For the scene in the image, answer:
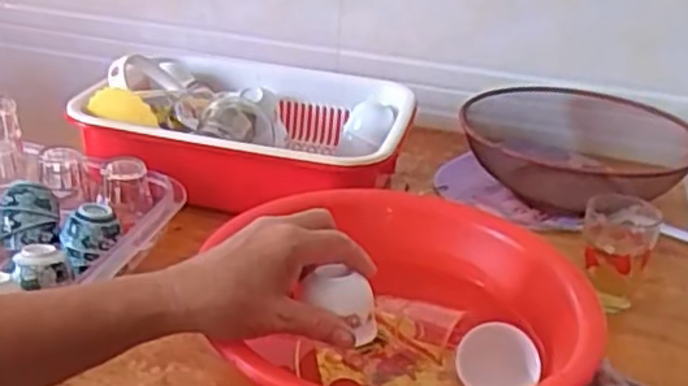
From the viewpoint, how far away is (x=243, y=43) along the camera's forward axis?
102.2 cm

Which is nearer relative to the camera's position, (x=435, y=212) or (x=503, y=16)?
(x=435, y=212)

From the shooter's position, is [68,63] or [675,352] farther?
[68,63]

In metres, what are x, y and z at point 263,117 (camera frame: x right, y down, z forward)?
(-0.084, -0.077, 0.802)

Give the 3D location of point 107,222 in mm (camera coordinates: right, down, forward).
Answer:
(-191, 24, 614)

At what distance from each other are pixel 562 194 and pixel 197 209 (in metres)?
0.418

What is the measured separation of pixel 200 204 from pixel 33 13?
0.499 metres

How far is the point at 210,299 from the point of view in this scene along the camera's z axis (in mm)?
429

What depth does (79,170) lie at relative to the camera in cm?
69.5

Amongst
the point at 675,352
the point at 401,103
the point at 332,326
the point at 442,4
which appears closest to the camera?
the point at 332,326

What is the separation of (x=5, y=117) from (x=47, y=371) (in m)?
0.320

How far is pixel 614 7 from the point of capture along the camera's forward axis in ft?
3.093

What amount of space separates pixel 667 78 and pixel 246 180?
22.41 inches

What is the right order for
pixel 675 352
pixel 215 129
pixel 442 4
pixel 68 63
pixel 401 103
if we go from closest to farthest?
1. pixel 675 352
2. pixel 215 129
3. pixel 401 103
4. pixel 442 4
5. pixel 68 63

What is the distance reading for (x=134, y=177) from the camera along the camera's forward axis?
0.658 meters

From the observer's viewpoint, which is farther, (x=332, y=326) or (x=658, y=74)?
(x=658, y=74)

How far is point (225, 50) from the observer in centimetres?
103.2

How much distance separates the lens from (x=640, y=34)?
0.956 m

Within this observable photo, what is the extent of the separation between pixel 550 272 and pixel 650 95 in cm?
44.1

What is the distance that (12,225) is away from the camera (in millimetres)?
614

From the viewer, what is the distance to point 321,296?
498 mm

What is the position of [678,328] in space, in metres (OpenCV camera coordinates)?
(0.272, 0.112, 0.664)

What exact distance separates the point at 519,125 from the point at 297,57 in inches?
11.38
